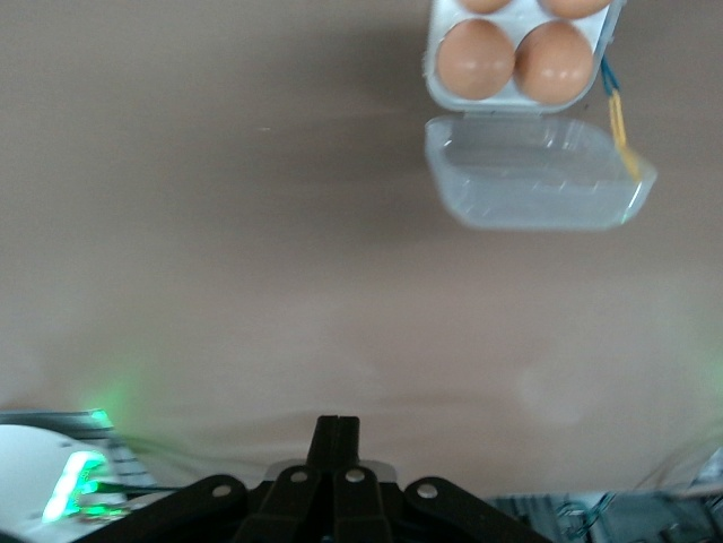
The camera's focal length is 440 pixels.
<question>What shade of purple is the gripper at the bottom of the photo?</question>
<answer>It isn't purple; it's black.</answer>
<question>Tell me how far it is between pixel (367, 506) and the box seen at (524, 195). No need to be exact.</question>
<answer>15 cm.</answer>
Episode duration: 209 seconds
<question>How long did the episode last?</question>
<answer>209 seconds</answer>
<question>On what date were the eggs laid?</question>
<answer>The photo can't tell us that.</answer>
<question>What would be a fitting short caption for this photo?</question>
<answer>Robot gripper facing an open egg carton</answer>
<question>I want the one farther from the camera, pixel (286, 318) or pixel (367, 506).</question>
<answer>Pixel (286, 318).</answer>
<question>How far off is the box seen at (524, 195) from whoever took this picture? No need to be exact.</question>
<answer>20 cm.</answer>
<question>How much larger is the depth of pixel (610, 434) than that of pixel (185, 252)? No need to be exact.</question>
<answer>21 cm.</answer>
